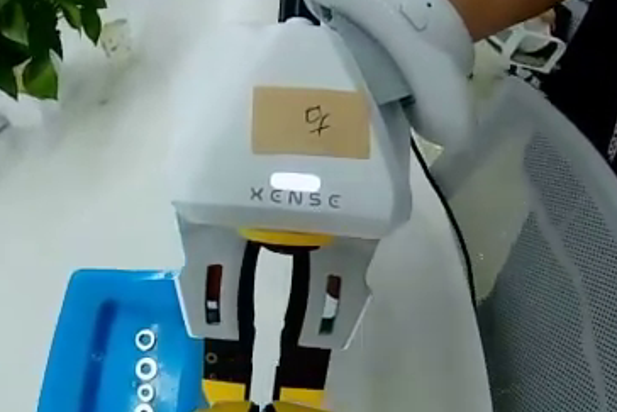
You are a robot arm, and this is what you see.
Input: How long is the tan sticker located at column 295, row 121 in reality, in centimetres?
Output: 2.6
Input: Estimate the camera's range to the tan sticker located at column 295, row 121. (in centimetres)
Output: 7.4
